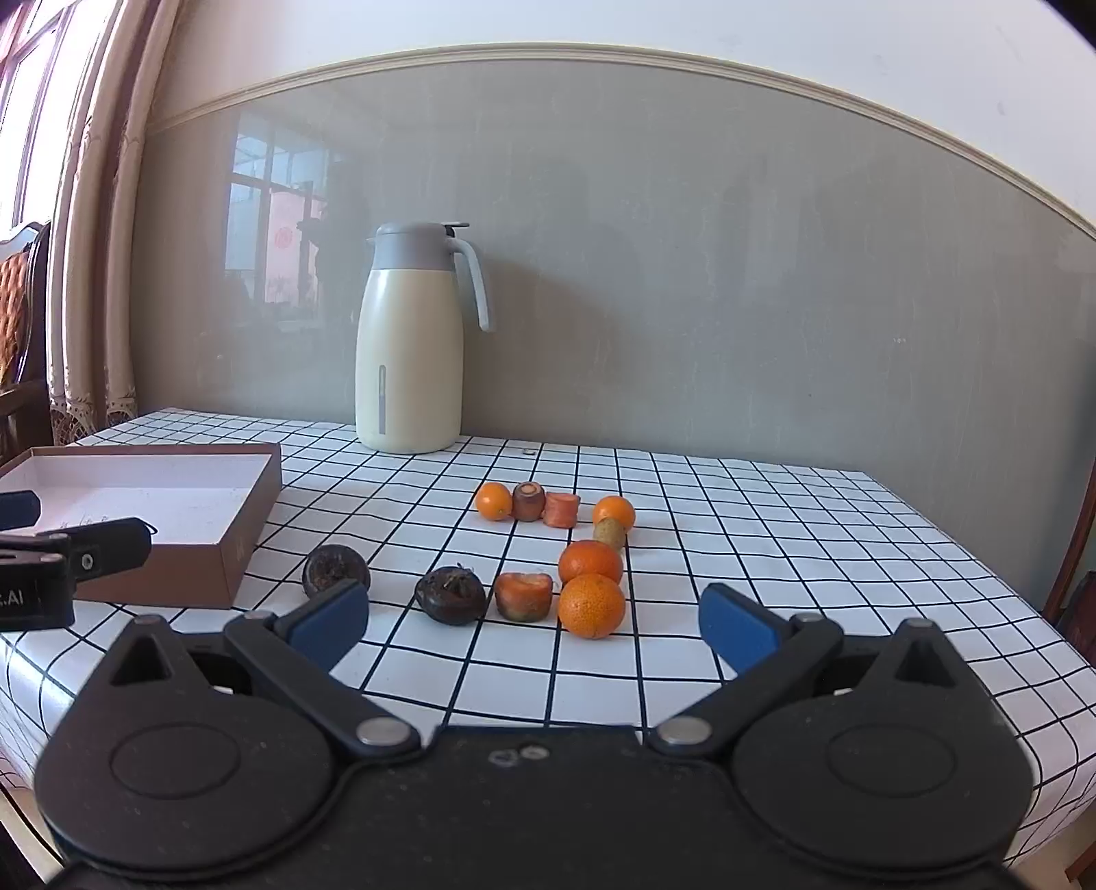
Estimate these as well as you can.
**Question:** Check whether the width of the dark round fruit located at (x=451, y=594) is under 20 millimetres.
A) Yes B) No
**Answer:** B) No

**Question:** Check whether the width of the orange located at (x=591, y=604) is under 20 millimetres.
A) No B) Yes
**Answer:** A) No

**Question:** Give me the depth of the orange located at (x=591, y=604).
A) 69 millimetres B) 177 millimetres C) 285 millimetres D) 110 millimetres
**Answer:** C) 285 millimetres

